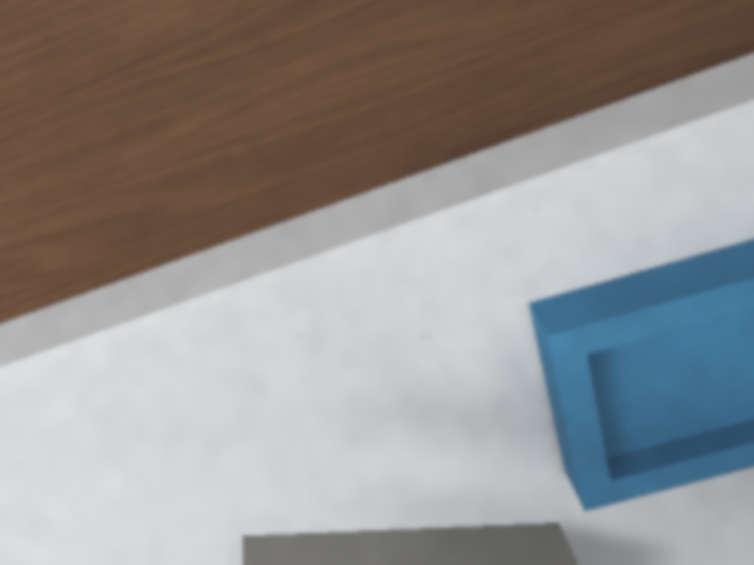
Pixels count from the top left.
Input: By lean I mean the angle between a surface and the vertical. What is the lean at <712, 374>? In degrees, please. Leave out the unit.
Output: 90
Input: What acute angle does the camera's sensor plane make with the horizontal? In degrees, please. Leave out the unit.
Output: 29
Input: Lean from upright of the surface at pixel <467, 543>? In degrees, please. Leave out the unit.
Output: 0
